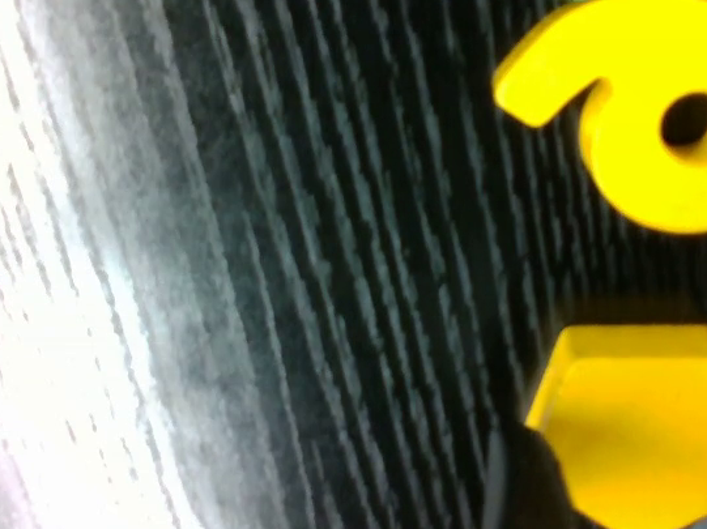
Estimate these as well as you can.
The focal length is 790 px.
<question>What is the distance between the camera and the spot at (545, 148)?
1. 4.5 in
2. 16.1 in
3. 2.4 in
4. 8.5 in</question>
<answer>1</answer>
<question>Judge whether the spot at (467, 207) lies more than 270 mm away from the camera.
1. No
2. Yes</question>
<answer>1</answer>
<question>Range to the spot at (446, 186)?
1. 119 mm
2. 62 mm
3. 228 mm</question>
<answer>1</answer>
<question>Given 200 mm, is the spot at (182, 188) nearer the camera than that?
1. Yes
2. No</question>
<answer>1</answer>
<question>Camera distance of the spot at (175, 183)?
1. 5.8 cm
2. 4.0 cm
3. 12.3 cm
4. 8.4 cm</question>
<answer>3</answer>
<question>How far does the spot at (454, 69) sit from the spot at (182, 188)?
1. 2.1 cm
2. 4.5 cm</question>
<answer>2</answer>
